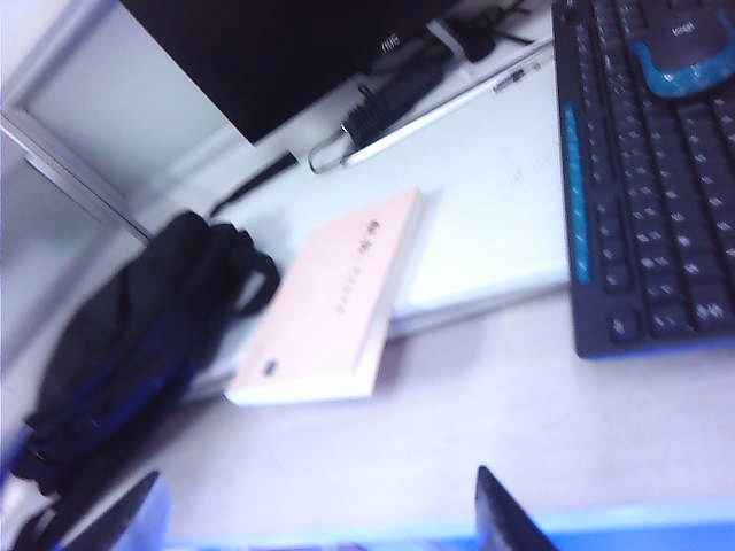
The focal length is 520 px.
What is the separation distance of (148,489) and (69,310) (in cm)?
99.1

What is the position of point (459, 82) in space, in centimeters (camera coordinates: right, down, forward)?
(10.8, -24.0, 65.6)

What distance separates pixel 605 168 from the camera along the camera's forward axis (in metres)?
0.347

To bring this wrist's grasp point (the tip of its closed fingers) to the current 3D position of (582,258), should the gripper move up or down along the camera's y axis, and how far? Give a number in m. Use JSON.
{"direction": "up", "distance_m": 0.046}

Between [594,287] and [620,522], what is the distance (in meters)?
0.127

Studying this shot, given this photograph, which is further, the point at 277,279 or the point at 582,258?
the point at 277,279

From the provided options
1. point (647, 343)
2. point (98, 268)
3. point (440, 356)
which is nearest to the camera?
point (647, 343)

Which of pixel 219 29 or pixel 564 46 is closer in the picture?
pixel 564 46

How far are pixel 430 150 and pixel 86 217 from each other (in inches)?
31.30

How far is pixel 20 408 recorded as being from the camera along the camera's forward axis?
0.824m

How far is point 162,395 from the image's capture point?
1.798ft

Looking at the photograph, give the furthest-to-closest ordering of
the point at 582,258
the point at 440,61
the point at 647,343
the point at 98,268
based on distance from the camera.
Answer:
the point at 98,268 > the point at 440,61 > the point at 582,258 > the point at 647,343

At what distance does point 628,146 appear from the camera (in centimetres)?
34.7

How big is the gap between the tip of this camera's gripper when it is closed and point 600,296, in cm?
23.4

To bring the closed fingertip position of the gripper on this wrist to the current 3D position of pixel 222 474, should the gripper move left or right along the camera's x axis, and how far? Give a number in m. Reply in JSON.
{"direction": "left", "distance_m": 0.143}

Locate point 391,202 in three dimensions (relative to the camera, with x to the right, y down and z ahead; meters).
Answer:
(0.017, -0.071, 0.516)

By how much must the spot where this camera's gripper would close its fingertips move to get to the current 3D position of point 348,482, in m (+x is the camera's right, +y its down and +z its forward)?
(-0.011, 0.127, 0.316)

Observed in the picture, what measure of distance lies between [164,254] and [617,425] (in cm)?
55.7

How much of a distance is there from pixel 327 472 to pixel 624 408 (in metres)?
0.238

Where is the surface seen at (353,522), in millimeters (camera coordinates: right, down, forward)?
(-15, 182, 384)

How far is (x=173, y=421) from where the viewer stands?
66.3cm

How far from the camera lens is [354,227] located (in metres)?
0.529

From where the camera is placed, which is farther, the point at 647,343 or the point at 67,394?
the point at 67,394

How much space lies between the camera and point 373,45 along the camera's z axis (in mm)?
633

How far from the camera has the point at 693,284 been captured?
10.27 inches

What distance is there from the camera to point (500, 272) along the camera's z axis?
1.240 ft
